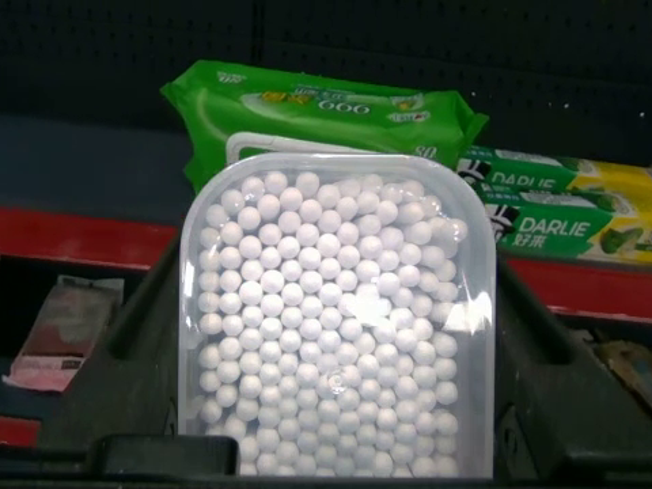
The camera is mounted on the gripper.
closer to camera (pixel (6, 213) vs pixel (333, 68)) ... pixel (6, 213)
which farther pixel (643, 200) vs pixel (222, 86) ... pixel (643, 200)
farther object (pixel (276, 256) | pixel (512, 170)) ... pixel (512, 170)
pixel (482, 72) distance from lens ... 57.7cm
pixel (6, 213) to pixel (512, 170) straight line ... 42.6cm
